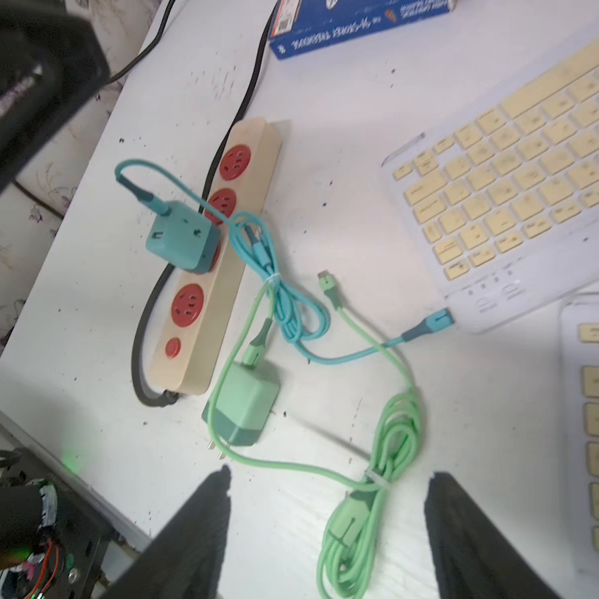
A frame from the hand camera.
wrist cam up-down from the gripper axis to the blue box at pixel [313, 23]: Up by 17.0 centimetres.
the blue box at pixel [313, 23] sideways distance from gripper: Left by 1.2 centimetres.
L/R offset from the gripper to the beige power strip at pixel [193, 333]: Left by 10.8 centimetres.
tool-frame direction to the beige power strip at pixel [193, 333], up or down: Down.
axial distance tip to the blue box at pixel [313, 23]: 36.8 centimetres.
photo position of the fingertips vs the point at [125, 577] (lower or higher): Higher.
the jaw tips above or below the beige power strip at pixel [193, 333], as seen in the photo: Below.
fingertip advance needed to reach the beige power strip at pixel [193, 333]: 17.3 centimetres.
